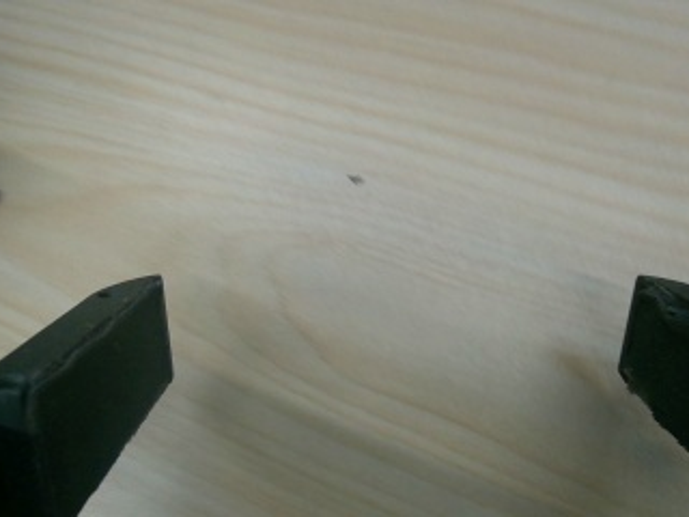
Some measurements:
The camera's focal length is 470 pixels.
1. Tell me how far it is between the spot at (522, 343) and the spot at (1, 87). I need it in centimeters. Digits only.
16.5
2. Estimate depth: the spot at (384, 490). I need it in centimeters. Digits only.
9.5
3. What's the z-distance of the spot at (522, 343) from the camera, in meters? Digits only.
0.104
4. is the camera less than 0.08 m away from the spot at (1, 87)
No
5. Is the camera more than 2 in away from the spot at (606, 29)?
Yes
